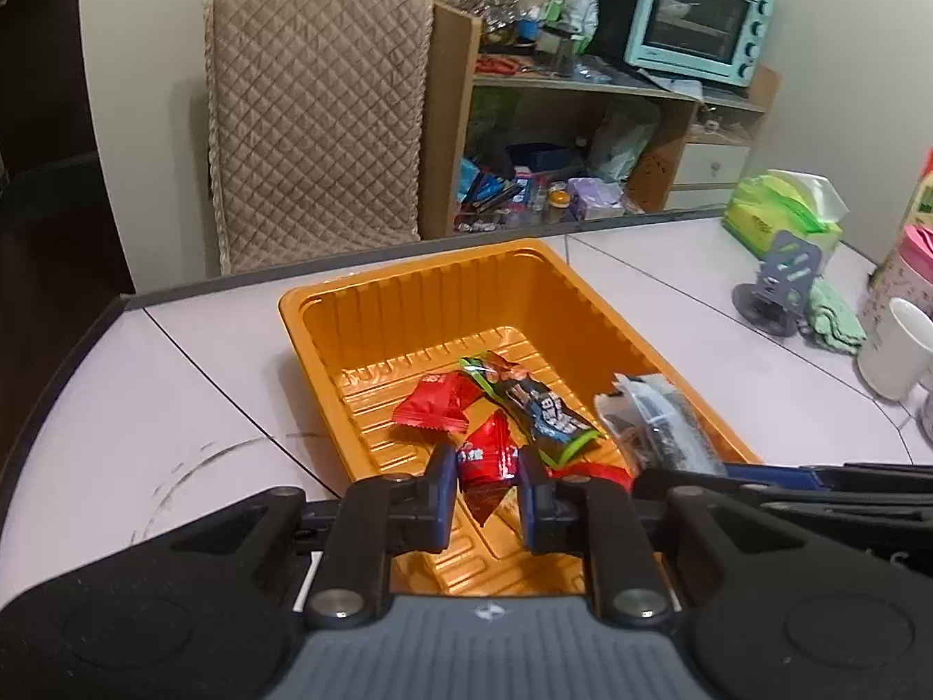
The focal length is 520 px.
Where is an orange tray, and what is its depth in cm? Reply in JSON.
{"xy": [365, 336], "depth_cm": 36.7}
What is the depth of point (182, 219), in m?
1.135
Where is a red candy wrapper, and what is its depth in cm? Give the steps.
Location: (434, 405)
Edges: (433, 429), (442, 373)
Size in pixels = √((442 - 433)² + (429 - 373)²) = 57 px
True size ≈ 3.8 cm
Distance = focal length × true size / size in pixels = 520 × 3.8 / 57 = 34.7 cm
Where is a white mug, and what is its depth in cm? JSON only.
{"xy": [896, 351], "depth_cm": 41.1}
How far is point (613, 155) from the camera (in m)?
1.263
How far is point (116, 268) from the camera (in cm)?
156.3
